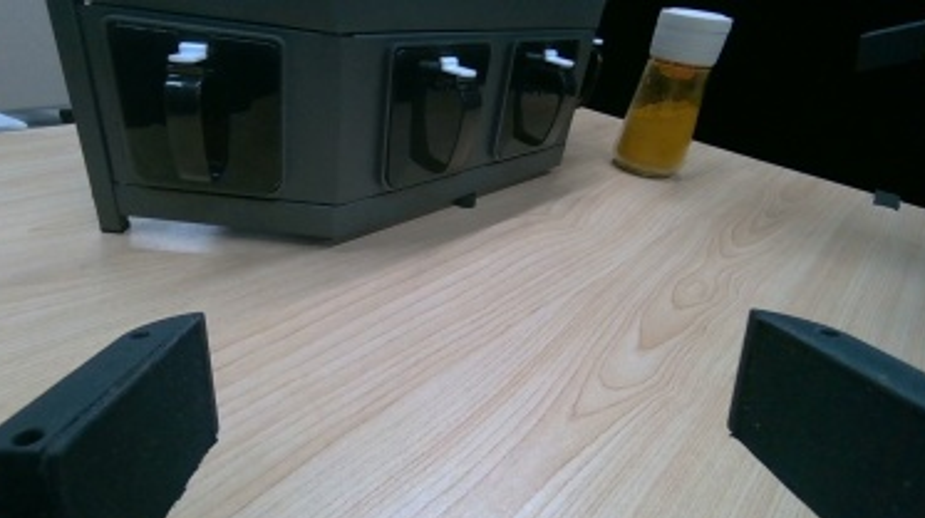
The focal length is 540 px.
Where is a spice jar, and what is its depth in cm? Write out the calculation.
Location: (670, 90)
Edge pixels: (641, 82), (700, 101)
Size in the image = √((700 - 641)² + (101 - 82)²) = 62 px
True size ≈ 5.6 cm
Distance from the camera = focal length × true size / size in the image = 540 × 5.6 / 62 = 48.8 cm
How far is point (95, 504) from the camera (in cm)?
6.3
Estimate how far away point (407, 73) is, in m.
0.315
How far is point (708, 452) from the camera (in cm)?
22.6
